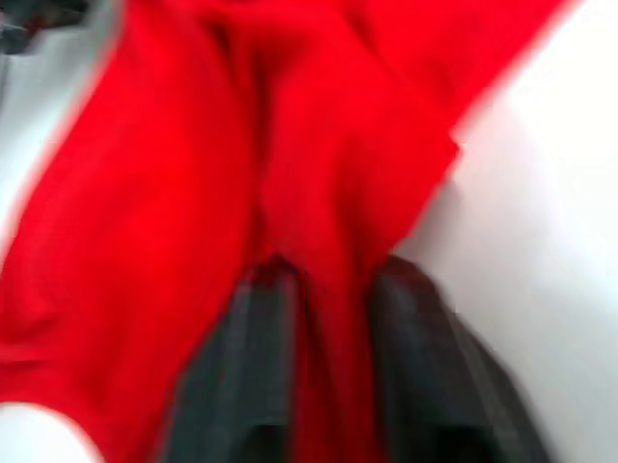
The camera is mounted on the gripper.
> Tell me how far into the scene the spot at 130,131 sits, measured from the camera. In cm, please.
The range from the camera to the spot at 130,131 is 16.3 cm.
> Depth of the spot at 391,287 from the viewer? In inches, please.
Seen from the camera, the spot at 391,287 lies at a depth of 2.9 in.
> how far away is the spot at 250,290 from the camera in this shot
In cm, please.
The estimated depth of the spot at 250,290 from the camera is 6.9 cm.
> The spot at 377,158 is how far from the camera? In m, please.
The distance between the lens and the spot at 377,158 is 0.091 m.
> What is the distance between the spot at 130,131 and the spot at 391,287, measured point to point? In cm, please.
The distance from the spot at 130,131 to the spot at 391,287 is 12.7 cm.
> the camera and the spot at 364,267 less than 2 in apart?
No
